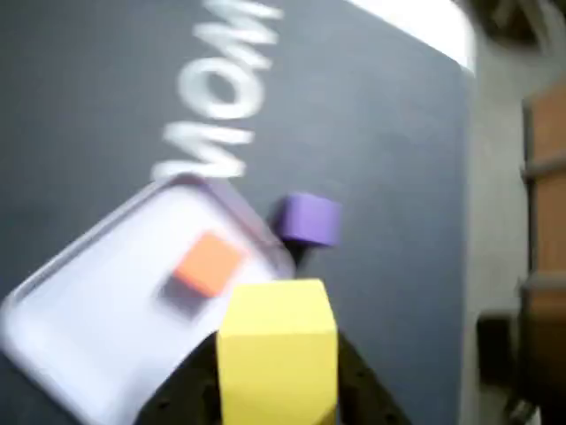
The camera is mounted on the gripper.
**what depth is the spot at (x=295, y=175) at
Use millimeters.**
Approximately 178 millimeters.

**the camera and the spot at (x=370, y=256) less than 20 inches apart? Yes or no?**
yes

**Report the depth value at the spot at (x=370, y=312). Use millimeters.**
Maybe 190 millimeters.

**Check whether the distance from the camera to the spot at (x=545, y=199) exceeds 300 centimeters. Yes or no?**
no

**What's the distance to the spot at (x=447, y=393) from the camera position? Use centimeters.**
Estimated at 21.2 centimeters.

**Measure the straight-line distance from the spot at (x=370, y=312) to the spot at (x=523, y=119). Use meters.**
The distance is about 1.565 meters.

